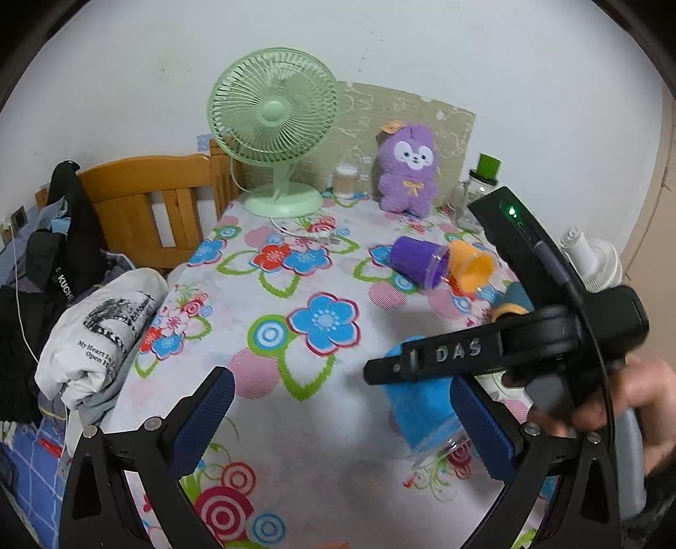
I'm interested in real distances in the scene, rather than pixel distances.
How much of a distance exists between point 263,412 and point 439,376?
0.564 ft

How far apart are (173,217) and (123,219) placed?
0.21 meters

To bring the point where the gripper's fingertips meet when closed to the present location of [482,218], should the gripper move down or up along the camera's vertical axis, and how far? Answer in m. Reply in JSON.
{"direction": "up", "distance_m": 0.077}

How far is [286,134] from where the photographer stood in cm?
34.9

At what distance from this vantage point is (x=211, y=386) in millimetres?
88

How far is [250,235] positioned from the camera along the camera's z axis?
42.9 cm

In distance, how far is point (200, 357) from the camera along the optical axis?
24.5 centimetres

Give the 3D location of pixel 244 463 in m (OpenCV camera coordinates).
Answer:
(-0.080, 0.142, 0.175)

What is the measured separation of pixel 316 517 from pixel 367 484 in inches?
2.05

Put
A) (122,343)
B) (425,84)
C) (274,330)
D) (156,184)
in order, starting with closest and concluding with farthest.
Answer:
1. (274,330)
2. (122,343)
3. (425,84)
4. (156,184)

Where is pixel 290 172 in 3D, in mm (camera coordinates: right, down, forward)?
(-104, -254, 492)

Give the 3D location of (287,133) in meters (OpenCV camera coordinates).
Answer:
(-0.084, -0.258, 0.351)

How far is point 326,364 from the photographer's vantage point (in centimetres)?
26.1

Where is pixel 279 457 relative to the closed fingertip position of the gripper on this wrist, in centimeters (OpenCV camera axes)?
(-5.1, 10.3, 5.4)

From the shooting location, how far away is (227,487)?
0.15 m

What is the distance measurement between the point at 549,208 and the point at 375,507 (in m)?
0.95

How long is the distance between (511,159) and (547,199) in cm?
22.1

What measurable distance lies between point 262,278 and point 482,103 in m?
0.66

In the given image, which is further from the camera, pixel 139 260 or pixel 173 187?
pixel 139 260

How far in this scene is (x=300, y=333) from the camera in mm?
287

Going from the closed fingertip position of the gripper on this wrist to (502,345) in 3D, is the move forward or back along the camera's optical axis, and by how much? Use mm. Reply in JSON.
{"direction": "back", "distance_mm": 42}

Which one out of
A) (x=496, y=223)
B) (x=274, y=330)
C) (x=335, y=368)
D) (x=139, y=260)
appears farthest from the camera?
(x=139, y=260)

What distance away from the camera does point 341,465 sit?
18.6cm

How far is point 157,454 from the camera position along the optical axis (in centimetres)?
4.9

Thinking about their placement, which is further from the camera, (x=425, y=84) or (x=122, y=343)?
(x=425, y=84)

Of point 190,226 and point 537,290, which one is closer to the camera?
point 537,290

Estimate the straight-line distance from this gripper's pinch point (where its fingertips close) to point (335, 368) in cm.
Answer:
13.5
